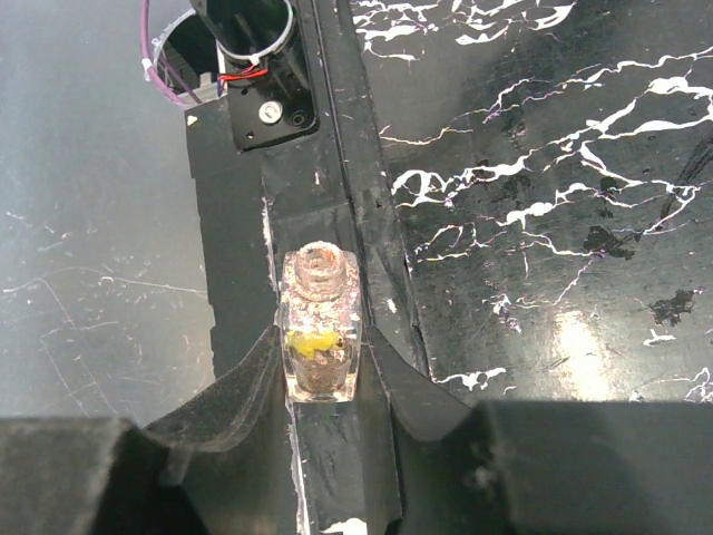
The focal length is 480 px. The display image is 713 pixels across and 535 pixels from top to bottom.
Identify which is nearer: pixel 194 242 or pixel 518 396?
pixel 518 396

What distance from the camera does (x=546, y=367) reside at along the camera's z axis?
0.295 meters

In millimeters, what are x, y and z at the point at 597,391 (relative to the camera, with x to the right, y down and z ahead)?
(140, 72, 285)

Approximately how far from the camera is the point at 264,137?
37.2 cm

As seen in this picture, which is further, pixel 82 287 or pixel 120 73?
pixel 120 73

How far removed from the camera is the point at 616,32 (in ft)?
1.080

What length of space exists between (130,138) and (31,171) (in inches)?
4.32

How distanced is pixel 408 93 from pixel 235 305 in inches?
7.91

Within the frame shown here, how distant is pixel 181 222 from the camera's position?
37.8cm

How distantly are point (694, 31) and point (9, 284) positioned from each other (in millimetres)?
555

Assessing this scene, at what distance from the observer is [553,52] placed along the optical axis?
1.105 feet

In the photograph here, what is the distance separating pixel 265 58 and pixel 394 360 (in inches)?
12.95

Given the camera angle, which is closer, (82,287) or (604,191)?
(604,191)

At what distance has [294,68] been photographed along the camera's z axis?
378 mm

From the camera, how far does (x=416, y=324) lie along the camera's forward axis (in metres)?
0.325

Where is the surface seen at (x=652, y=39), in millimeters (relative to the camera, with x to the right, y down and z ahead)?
(192, -148, 323)

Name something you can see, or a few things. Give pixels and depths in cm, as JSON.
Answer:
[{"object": "uncapped bottle", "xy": [319, 334], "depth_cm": 11.9}]

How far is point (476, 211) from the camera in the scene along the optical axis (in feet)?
1.068
